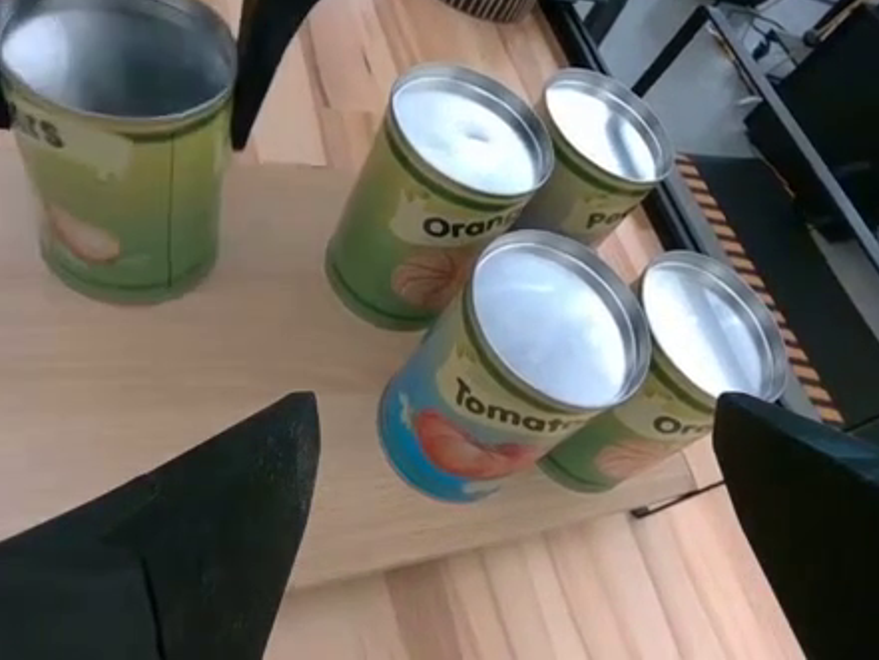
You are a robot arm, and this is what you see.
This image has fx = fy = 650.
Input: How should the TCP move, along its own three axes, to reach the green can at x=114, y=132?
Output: Left by 11.2 cm; up by 3.7 cm; forward by 9.5 cm
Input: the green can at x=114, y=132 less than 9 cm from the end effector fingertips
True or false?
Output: False
